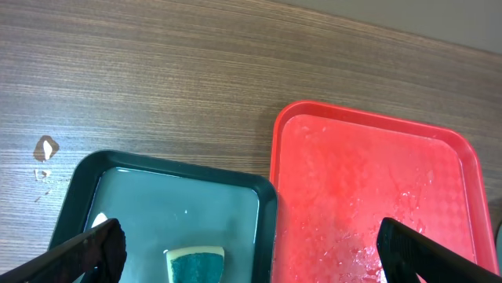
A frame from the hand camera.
The sideways correction needed to align the end effector with the tray at <182, 204> is 2.8 inches left.
The side-to-side move that centers the gripper on the sponge is 2.0 inches left.
The picture puts the sponge at a depth of 9.0 inches.
